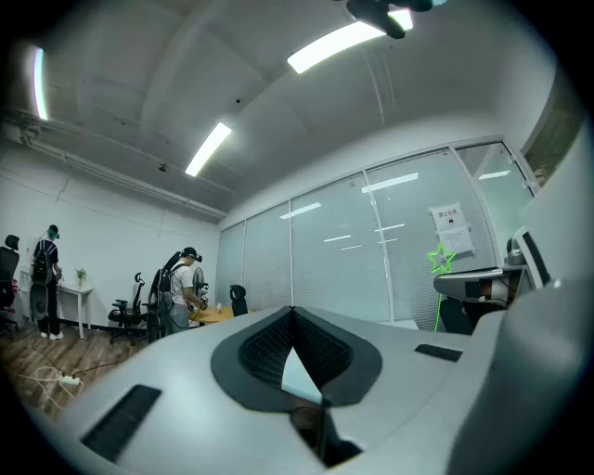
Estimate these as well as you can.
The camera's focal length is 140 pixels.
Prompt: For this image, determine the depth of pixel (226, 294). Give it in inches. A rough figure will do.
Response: It's about 105 in away.

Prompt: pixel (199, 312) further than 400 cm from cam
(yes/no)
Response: no

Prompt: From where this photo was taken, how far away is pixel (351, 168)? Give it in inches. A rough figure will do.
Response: Close to 66 in.

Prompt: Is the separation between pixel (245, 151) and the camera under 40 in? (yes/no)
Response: no

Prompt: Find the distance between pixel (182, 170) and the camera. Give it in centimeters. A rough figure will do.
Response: It's about 204 cm away.

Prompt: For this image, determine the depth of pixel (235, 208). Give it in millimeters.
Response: The depth is 3176 mm.

